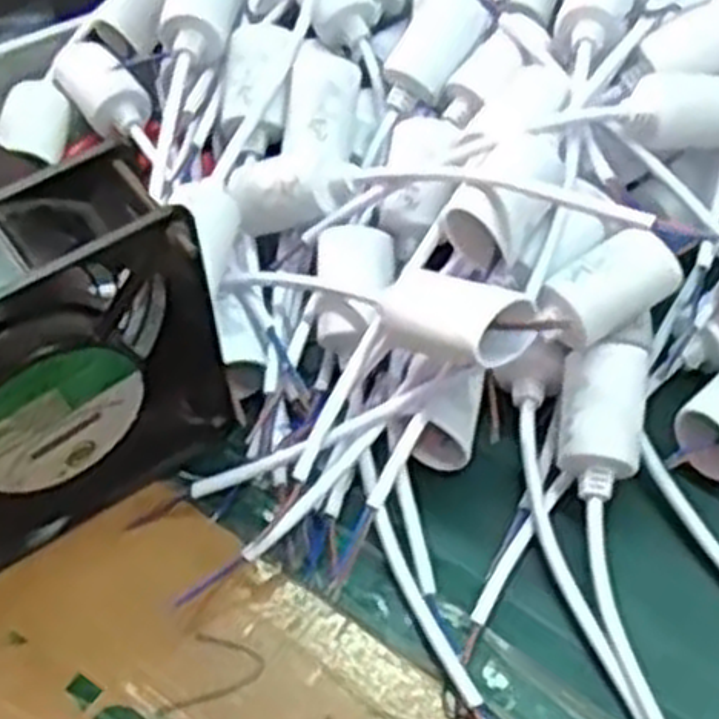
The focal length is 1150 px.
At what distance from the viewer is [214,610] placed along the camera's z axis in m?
0.383

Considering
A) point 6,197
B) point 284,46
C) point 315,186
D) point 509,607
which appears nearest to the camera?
point 6,197

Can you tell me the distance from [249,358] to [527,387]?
103mm

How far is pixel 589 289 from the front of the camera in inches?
15.68

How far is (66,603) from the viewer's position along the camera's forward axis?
0.390m

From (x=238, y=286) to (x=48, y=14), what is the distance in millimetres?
238

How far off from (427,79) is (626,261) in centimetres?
13.1

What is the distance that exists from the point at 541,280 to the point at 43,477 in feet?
0.596

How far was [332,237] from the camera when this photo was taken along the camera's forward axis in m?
0.437

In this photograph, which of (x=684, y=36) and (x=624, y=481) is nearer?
(x=624, y=481)

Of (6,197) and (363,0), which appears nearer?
(6,197)

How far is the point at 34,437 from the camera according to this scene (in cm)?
35.9

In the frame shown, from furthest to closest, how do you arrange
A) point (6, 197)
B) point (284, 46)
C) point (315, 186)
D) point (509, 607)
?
point (284, 46)
point (315, 186)
point (509, 607)
point (6, 197)

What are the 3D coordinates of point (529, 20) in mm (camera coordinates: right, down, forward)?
(70, -140, 480)

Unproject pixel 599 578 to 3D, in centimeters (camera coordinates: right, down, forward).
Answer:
(8.1, 7.4, 38.5)

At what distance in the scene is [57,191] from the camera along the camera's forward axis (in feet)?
1.147

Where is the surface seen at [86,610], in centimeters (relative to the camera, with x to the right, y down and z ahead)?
(-9.2, 8.5, 38.8)

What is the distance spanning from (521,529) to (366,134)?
0.187 meters

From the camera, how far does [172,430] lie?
0.407 m

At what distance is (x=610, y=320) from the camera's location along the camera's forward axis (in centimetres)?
40.3

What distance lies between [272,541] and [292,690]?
0.158ft

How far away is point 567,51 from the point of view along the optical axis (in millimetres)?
461

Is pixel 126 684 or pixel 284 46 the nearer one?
pixel 126 684
